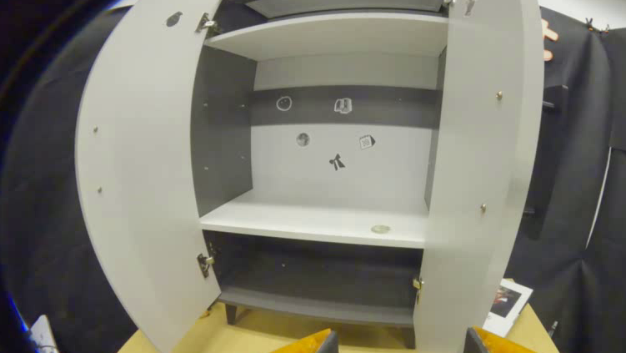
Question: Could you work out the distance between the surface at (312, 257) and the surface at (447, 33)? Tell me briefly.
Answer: Around 73.8 cm.

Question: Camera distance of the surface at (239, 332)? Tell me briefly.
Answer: Somewhere near 61.7 cm.

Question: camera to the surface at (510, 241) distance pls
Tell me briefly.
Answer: I'd say 13.9 cm.

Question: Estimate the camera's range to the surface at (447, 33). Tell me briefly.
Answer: It's roughly 39.1 cm from the lens.

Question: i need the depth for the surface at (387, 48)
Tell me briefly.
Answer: The camera is 55.9 cm from the surface at (387, 48).

